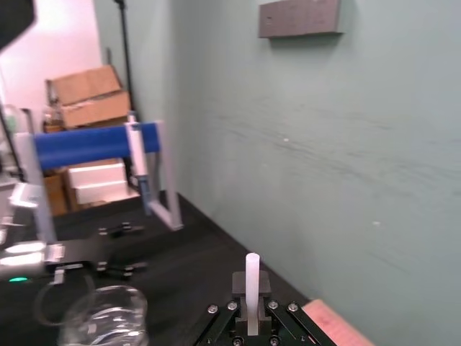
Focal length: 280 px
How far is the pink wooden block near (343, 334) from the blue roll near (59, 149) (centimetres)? 61.3 centimeters
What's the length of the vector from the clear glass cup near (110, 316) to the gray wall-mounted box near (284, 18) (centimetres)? 77.3 centimeters
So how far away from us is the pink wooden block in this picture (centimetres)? 41.5 centimeters
